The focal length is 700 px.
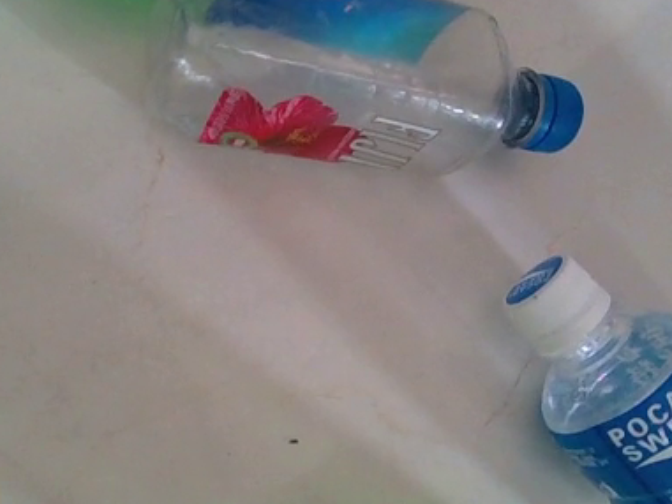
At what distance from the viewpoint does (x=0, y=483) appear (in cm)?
18.6

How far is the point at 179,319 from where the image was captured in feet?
0.716

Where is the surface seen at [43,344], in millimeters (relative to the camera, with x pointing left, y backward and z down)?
(84, -200, 27)

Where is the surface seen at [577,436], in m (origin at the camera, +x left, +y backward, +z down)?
(-0.079, -0.232, 0.060)

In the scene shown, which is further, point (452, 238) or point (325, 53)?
point (452, 238)

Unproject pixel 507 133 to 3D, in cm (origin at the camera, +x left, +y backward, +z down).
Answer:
(-6.5, -26.1, -4.5)

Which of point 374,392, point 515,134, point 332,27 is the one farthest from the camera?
point 515,134

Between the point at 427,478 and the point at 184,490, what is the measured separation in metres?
0.082

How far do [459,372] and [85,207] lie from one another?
0.142 meters

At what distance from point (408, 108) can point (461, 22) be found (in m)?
0.041

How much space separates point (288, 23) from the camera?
0.206 meters

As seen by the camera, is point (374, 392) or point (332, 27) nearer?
point (332, 27)

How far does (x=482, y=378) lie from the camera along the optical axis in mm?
259

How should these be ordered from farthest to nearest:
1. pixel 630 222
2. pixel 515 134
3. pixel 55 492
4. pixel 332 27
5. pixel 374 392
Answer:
pixel 630 222 → pixel 515 134 → pixel 374 392 → pixel 332 27 → pixel 55 492

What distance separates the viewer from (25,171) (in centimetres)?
21.1

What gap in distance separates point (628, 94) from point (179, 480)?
0.279m

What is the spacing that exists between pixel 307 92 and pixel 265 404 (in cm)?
9.9

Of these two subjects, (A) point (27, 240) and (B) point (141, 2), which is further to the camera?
(B) point (141, 2)

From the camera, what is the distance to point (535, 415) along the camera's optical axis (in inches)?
10.42

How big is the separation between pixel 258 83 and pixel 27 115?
7.6cm

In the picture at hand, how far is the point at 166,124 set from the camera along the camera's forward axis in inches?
9.27

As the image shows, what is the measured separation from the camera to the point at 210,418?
0.214m

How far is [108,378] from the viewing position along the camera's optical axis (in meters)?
0.205
